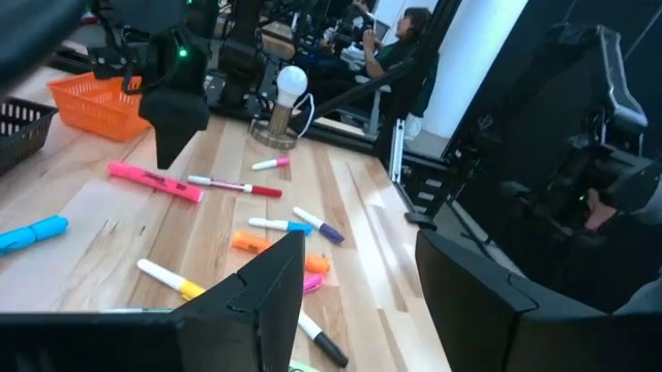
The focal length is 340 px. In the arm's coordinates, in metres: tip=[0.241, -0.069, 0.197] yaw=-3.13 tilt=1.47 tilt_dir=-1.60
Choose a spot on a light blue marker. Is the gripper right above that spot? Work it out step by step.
Light blue marker: at (19, 238)
Spot straight below the gripper: below the picture
Offset right in the picture ≈ -0.241 m
Offset up in the picture ≈ 0.153 m
Picture right, in the arm's axes = (cos(yaw), sin(yaw)) = (cos(-3.13), sin(-3.13)) = (-1.000, -0.012)
Picture up, in the arm's axes = (-sin(yaw), cos(yaw)) = (0.012, -1.000)
Move = offset right * picture right + offset up * picture up = -0.241 * (-1.000, -0.012) + 0.153 * (0.012, -1.000) = (0.243, -0.150) m
New position = tip + move = (0.241, -0.069) + (0.243, -0.150) = (0.484, -0.219) m
Length of the move = sqrt(0.243^2 + (-0.150)^2) = 0.286 m
Lined up (within 0.02 m)? 0.286 >= 0.02, so no
